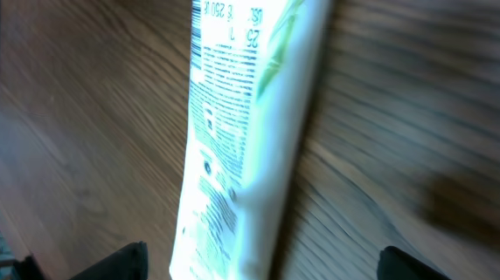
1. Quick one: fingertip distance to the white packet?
72 millimeters.
